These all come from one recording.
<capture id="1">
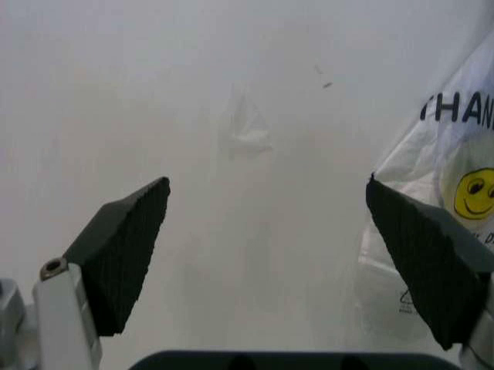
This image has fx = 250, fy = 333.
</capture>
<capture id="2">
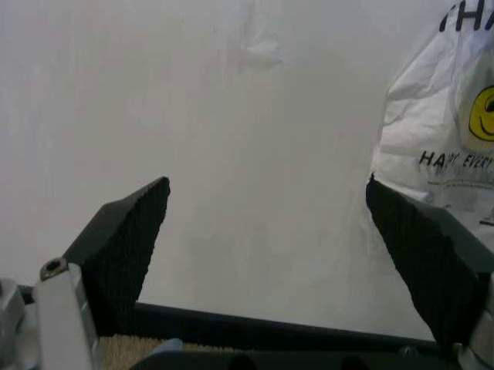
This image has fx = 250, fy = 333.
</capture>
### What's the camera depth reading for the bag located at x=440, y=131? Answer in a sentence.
The bag located at x=440, y=131 appears at a camera distance of 329 mm.

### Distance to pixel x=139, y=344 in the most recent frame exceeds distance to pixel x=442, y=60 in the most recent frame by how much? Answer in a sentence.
Measured from the camera, pixel x=139, y=344 in the most recent frame sits behind pixel x=442, y=60 in the most recent frame by 82 mm.

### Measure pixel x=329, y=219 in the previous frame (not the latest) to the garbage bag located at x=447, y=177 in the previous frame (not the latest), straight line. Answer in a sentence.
distance from pixel x=329, y=219 in the previous frame (not the latest) to the garbage bag located at x=447, y=177 in the previous frame (not the latest) is roughly 157 mm

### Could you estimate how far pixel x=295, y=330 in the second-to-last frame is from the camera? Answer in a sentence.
The camera sees pixel x=295, y=330 in the second-to-last frame at a depth of 401 mm.

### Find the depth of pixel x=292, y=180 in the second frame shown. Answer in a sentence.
Along the camera's viewing axis, pixel x=292, y=180 in the second frame shown is 381 mm out.

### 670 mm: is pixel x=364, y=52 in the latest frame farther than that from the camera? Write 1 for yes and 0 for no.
0

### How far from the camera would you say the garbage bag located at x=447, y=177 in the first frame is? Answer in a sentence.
From the look of it, the garbage bag located at x=447, y=177 in the first frame is 331 mm from the camera.

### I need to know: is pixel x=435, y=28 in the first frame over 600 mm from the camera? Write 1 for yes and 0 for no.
0

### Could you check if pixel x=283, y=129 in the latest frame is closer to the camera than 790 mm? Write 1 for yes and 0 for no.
1

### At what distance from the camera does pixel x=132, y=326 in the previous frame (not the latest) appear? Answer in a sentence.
Pixel x=132, y=326 in the previous frame (not the latest) appears at a camera distance of 382 mm.

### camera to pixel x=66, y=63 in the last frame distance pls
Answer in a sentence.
The estimated depth of pixel x=66, y=63 in the last frame from the camera is 331 mm.

